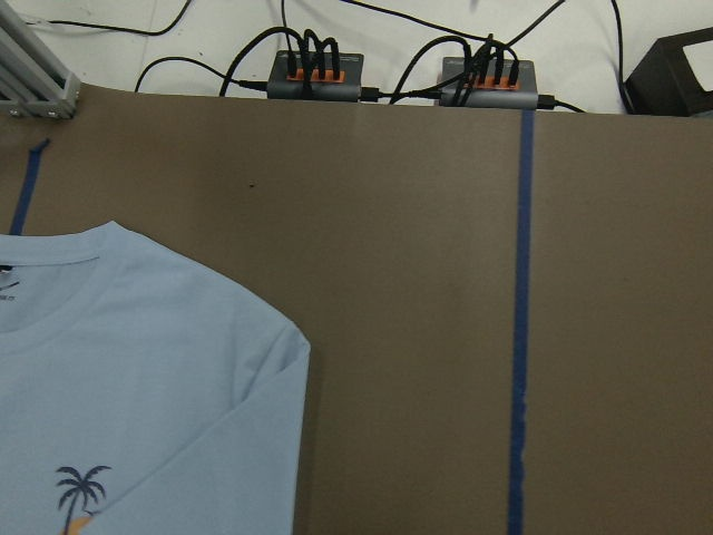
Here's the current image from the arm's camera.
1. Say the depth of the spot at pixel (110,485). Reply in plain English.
Close to 360 mm.
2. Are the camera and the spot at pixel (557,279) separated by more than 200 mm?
yes
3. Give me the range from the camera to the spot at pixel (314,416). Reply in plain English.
Depth: 366 mm.
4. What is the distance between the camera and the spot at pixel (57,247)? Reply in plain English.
Its depth is about 407 mm.
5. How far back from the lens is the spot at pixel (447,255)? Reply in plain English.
Its depth is about 391 mm.
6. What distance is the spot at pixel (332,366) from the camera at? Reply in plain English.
Roughly 374 mm from the viewpoint.
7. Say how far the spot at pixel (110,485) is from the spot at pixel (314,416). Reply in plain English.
Best guess: 150 mm.
